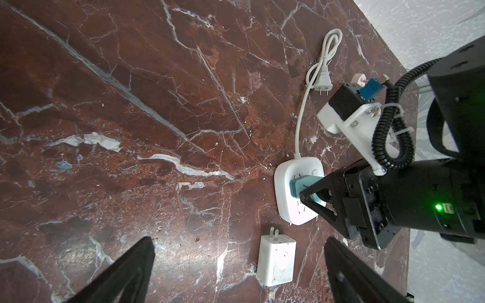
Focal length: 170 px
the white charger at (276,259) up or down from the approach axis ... Down.
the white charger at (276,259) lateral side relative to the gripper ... Right.
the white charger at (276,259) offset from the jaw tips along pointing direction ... 96 millimeters.
